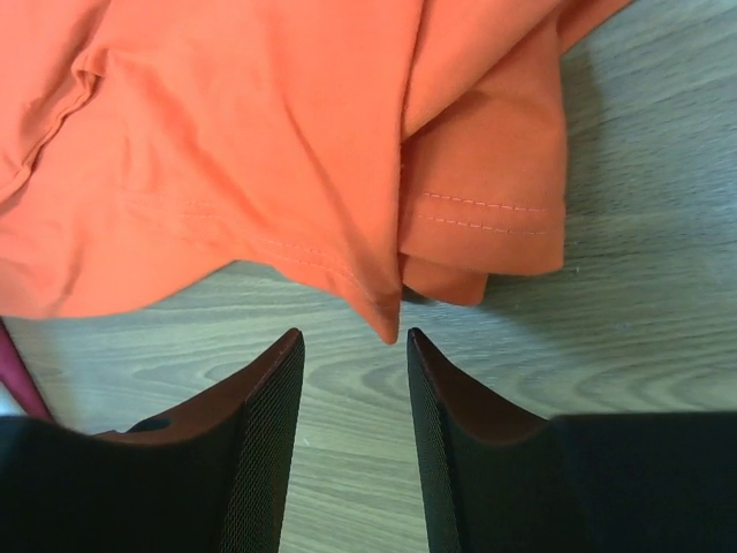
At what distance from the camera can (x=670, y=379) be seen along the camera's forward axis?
0.132 metres

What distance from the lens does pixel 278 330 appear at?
0.223 meters

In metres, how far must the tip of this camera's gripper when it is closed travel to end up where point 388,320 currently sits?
0.013

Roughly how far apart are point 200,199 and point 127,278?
0.119m

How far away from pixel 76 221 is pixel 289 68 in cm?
21.0

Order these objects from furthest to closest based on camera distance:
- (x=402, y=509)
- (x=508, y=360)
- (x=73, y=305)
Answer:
(x=73, y=305) > (x=402, y=509) > (x=508, y=360)

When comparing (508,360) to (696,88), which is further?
(508,360)

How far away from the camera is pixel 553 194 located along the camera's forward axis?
111 mm

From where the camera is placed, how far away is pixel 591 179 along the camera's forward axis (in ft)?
0.404

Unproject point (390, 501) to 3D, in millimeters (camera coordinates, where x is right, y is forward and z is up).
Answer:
(10, 227, -113)

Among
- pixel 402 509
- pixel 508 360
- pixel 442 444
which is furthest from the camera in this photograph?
pixel 402 509

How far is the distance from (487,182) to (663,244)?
0.168ft

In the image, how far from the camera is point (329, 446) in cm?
23.8

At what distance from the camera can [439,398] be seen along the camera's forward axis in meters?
0.089

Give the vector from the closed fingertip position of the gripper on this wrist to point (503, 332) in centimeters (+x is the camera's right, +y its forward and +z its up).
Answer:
(5.2, 0.7, 0.1)

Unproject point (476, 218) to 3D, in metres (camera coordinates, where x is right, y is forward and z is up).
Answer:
(0.027, 0.119, 0.016)

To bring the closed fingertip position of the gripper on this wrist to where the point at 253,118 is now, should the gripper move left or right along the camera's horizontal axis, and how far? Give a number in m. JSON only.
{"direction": "left", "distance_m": 0.031}

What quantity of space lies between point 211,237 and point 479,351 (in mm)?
120

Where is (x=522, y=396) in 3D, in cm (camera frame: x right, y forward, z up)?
(5.4, 16.2, -4.2)

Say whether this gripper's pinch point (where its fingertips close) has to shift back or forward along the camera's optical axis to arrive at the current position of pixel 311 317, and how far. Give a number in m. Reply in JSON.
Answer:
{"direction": "forward", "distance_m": 0.057}

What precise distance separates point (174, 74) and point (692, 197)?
0.176 m

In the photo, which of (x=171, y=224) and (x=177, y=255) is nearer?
(x=171, y=224)

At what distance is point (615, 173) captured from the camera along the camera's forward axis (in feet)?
0.391

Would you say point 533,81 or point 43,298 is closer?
point 533,81

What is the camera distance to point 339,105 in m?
0.120

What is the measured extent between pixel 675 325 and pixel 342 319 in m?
0.121

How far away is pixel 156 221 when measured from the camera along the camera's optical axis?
0.206 m
